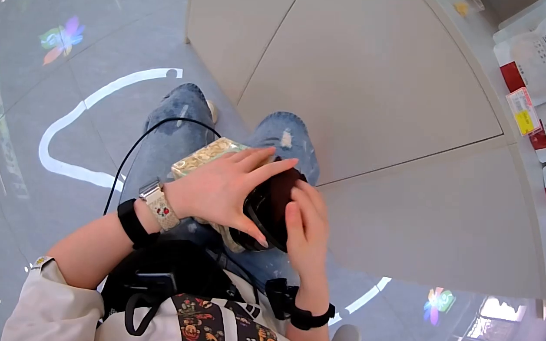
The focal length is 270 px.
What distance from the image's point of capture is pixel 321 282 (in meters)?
0.322

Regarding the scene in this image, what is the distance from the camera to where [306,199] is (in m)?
0.324

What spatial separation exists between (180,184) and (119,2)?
1396 millimetres

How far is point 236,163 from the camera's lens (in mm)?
336

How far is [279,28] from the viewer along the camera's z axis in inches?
22.17

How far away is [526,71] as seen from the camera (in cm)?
25.4

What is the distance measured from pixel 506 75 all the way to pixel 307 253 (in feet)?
1.390

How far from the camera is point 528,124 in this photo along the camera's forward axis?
0.263 meters

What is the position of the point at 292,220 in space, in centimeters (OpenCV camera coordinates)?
(2.2, 5.7, 30.2)

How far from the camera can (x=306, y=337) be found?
321 millimetres

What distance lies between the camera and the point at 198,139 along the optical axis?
50.1 cm

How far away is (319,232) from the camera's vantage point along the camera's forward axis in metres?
0.313

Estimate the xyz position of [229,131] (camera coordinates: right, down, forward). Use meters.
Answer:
(-0.171, -0.152, 1.031)

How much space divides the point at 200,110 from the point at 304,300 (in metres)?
0.406

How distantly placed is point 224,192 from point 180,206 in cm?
5.4

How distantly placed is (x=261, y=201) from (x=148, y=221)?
14.2 centimetres

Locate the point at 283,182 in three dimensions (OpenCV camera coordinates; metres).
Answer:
(0.013, 0.015, 0.332)
